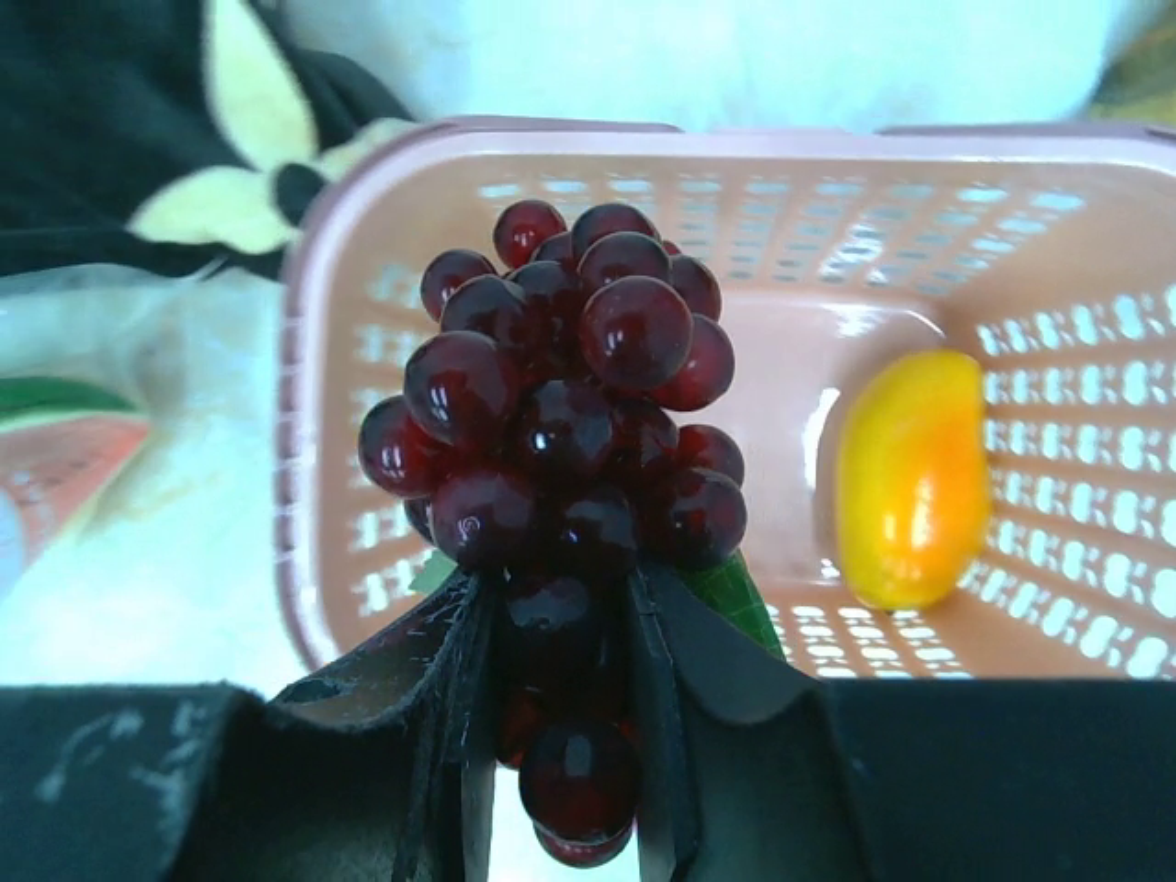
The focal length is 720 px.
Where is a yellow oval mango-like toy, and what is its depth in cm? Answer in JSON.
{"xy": [912, 504], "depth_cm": 31.2}
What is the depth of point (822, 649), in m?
0.306
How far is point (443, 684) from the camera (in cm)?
7.2
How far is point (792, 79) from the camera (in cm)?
36.5
